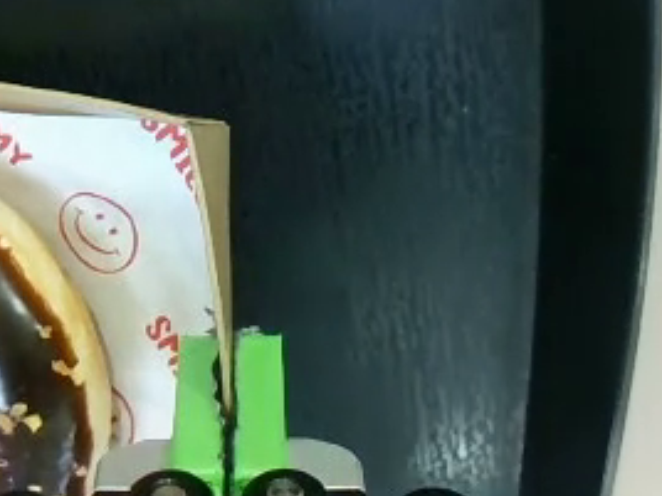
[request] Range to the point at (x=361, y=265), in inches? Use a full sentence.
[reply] The z-distance from the camera to the point at (x=361, y=265) is 8.4 inches.
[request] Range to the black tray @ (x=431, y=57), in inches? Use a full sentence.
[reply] The z-distance from the camera to the black tray @ (x=431, y=57) is 7.6 inches.
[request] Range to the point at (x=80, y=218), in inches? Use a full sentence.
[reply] The z-distance from the camera to the point at (x=80, y=218) is 6.1 inches.
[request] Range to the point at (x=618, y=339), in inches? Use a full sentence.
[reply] The z-distance from the camera to the point at (x=618, y=339) is 7.7 inches.
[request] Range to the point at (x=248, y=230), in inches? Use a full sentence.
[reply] The z-distance from the camera to the point at (x=248, y=230) is 8.3 inches.
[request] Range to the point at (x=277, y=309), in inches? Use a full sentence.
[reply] The z-distance from the camera to the point at (x=277, y=309) is 8.6 inches.
